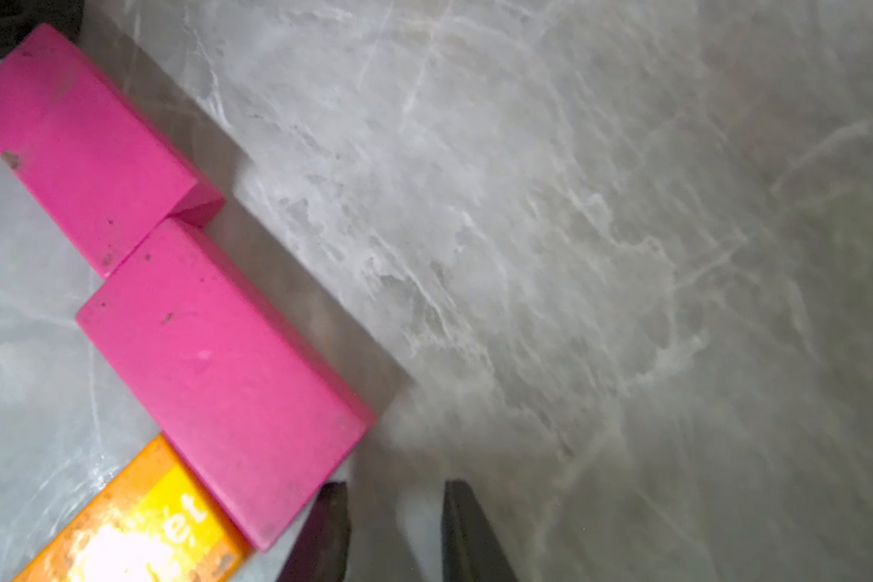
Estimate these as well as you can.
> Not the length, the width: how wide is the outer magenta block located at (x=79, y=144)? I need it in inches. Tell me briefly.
The outer magenta block located at (x=79, y=144) has a width of 1 in.
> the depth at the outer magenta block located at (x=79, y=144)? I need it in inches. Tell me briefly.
The depth of the outer magenta block located at (x=79, y=144) is 4 in.
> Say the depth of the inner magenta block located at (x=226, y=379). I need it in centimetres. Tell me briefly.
The inner magenta block located at (x=226, y=379) appears at a camera distance of 9 cm.
